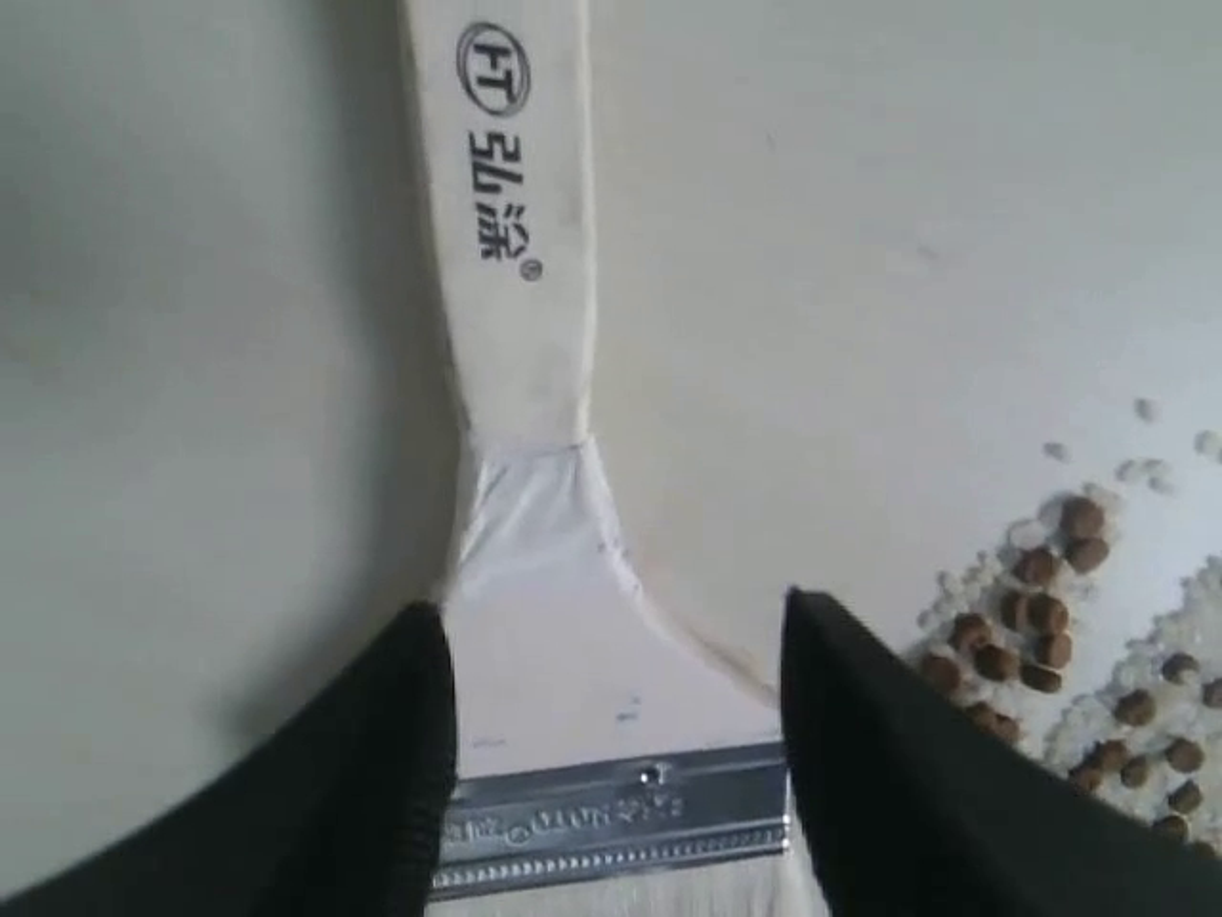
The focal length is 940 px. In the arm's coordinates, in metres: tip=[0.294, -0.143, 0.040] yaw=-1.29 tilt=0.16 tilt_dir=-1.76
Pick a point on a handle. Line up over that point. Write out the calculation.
Handle: pixel (503, 67)
Where the gripper would land: (583, 512)
Gap right in the picture ≈ -0.010 m
Gap up in the picture ≈ 0.069 m
Picture right, in the arm's axes = (cos(yaw), sin(yaw)) = (cos(-1.29), sin(-1.29)) = (0.277, -0.961)
Picture up, in the arm's axes = (-sin(yaw), cos(yaw)) = (0.961, 0.277)
Move = gap right * picture right + gap up * picture up = -0.010 * (0.277, -0.961) + 0.069 * (0.961, 0.277) = (0.064, 0.029) m
New position = tip + move = (0.294, -0.143) + (0.064, 0.029) = (0.358, -0.114) m
Distance to move = sqrt(0.064^2 + 0.029^2) = 0.070 m
Lined up to begin with (within 0.02 m)? 0.070 >= 0.02, so no
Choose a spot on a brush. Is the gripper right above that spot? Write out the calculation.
Brush: pixel (617, 759)
Where the gripper would land: (583, 512)
Gap right in the picture ≈ 0.005 m
Gap up in the picture ≈ -0.050 m
Picture right, in the arm's axes = (cos(yaw), sin(yaw)) = (cos(-1.29), sin(-1.29)) = (0.277, -0.961)
Picture up, in the arm's axes = (-sin(yaw), cos(yaw)) = (0.961, 0.277)
Move = gap right * picture right + gap up * picture up = 0.005 * (0.277, -0.961) + (-0.050) * (0.961, 0.277) = (-0.047, -0.019) m
New position = tip + move = (0.294, -0.143) + (-0.047, -0.019) = (0.247, -0.162) m
Distance to move = sqrt((-0.047)^2 + (-0.019)^2) = 0.051 m
Lined up (within 0.02 m)? 0.051 >= 0.02, so no
